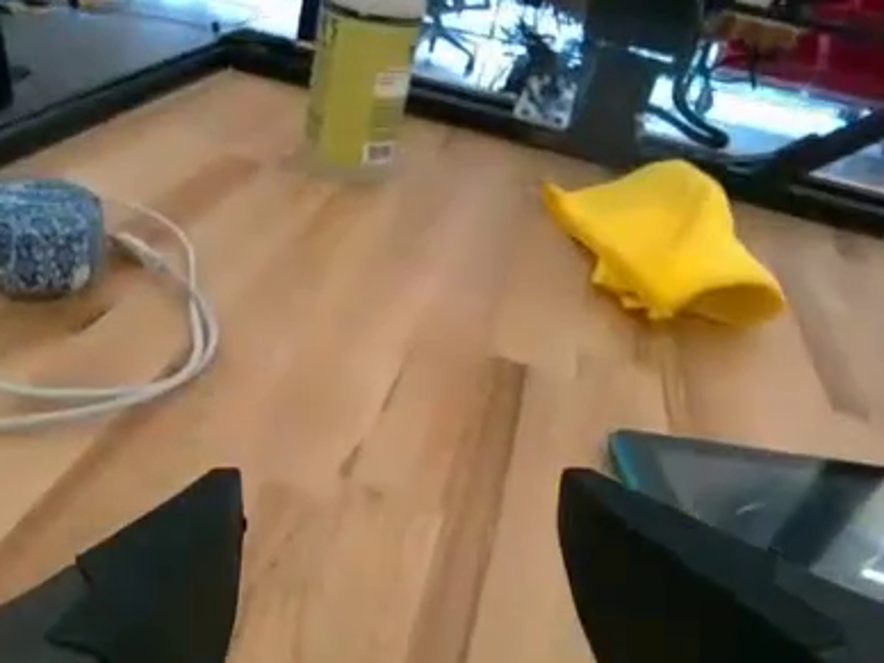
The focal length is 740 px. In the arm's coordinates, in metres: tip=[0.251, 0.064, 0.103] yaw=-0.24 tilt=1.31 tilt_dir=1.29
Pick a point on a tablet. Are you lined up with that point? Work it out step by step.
Tablet: at (839, 522)
Going straight down, the gripper lands: below the image
Gap right in the image ≈ 0.224 m
Gap up in the image ≈ 0.144 m
Image right, in the arm's axes = (cos(yaw), sin(yaw)) = (cos(-0.24), sin(-0.24)) = (0.971, -0.238)
Image up, in the arm's axes = (-sin(yaw), cos(yaw)) = (0.238, 0.971)
Move = gap right × image right + gap up × image up = 0.224 × (0.971, -0.238) + 0.144 × (0.238, 0.971) = (0.252, 0.087) m
New position = tip + move = (0.251, 0.064) + (0.252, 0.087) = (0.503, 0.151) m
Length of the move = √(0.252² + 0.087²) = 0.267 m
Lined up (within 0.02 m)? 0.267 ≥ 0.02, so no
